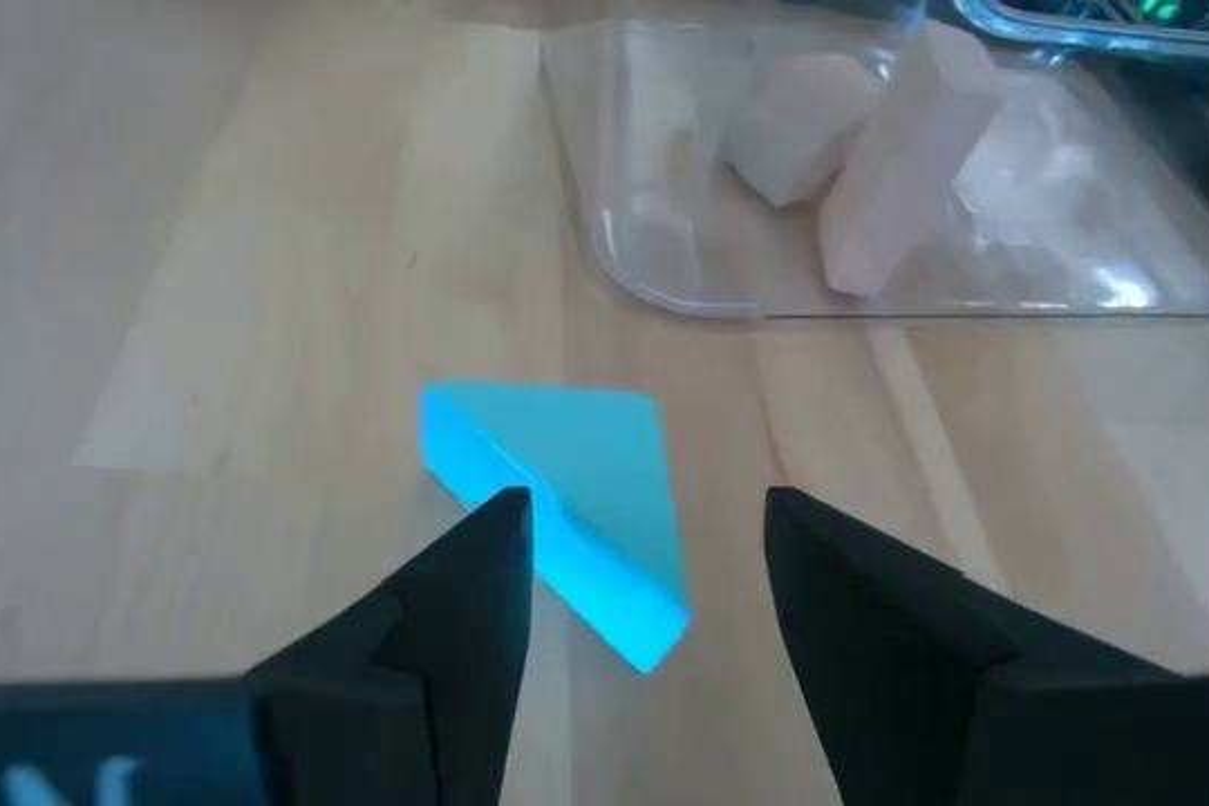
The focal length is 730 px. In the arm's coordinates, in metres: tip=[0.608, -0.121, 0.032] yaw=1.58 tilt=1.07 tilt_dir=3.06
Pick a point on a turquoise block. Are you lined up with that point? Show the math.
Turquoise block: at (567, 444)
Where the gripper would land if lowered vertically: (653, 551)
Gap right in the picture ~ -0.014 m
Gap up in the picture ~ 0.019 m
Picture right, in the arm's axes = (cos(yaw), sin(yaw)) = (cos(1.58), sin(1.58)) = (-0.009, 1.000)
Picture up, in the arm's axes = (-sin(yaw), cos(yaw)) = (-1.000, -0.009)
Move = gap right * picture right + gap up * picture up = -0.014 * (-0.009, 1.000) + 0.019 * (-1.000, -0.009) = (-0.019, -0.014) m
Goal = tip + move = (0.608, -0.121) + (-0.019, -0.014) = (0.589, -0.135) m
Distance to move = sqrt((-0.019)**2 + (-0.014)**2) = 0.024 m
Lined up (within 0.02 m)? 0.024 >= 0.02, so no
